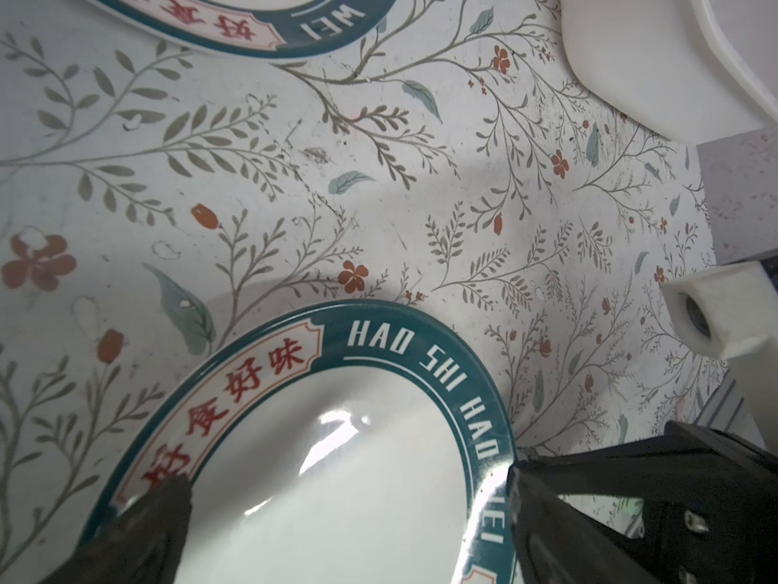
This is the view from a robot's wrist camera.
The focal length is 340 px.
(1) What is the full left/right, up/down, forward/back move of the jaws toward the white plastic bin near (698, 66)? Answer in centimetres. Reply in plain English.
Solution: The fingertips need to go 20.9 centimeters to the right, 11.4 centimeters up and 18.0 centimeters forward.
